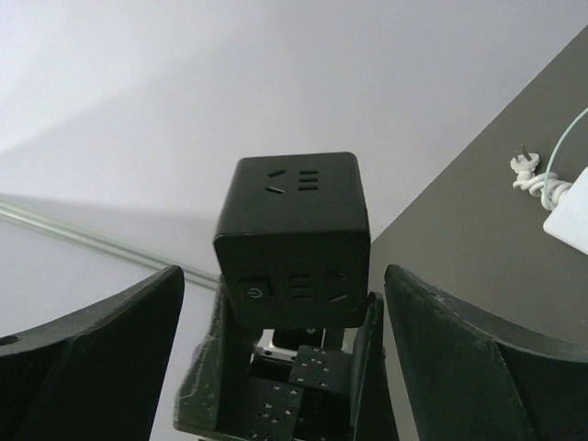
left or right the white power strip:
right
estimated depth of the white power strip:
360 mm
